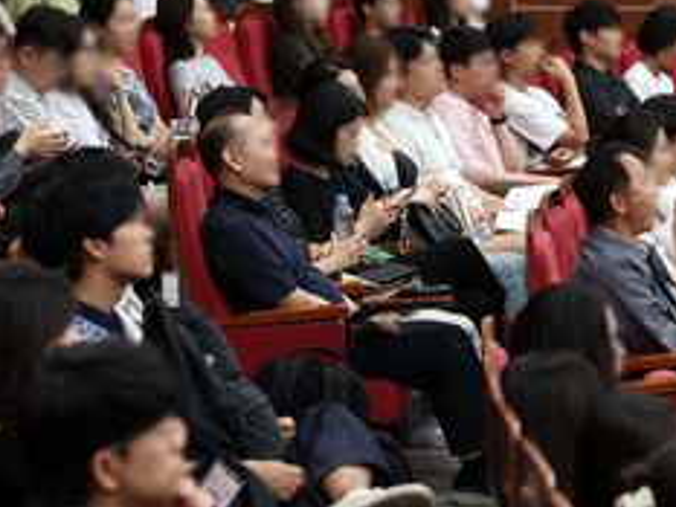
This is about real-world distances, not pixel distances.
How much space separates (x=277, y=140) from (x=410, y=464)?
2.82ft

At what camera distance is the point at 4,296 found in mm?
4380

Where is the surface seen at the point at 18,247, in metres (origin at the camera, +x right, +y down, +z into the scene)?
(-0.55, -0.01, 5.38)

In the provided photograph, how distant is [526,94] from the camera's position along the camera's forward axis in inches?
383

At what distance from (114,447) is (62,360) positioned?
0.13 meters

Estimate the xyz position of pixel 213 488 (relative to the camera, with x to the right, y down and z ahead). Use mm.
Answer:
(-185, 348, 4607)

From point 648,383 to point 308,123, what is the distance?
1.57 m

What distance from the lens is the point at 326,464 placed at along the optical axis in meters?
5.11

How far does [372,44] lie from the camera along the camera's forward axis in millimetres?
8364

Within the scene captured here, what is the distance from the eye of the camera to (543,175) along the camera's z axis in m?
9.15

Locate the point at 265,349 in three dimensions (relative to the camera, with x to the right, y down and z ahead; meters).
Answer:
(-0.15, 0.19, 6.26)

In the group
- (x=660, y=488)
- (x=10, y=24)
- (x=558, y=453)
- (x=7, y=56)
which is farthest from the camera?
(x=10, y=24)

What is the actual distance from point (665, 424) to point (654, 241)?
2.89 meters

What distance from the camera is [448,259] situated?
723cm

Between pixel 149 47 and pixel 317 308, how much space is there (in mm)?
3243

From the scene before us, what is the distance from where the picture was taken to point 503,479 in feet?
16.0

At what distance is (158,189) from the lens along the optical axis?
7989 mm

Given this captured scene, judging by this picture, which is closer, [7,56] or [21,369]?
[21,369]

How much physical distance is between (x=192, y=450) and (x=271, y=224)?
151 centimetres

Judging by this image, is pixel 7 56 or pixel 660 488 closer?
pixel 660 488

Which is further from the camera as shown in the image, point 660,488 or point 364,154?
point 364,154

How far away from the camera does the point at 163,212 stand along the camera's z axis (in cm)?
750

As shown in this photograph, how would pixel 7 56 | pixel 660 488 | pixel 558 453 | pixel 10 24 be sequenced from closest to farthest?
pixel 660 488 → pixel 558 453 → pixel 7 56 → pixel 10 24
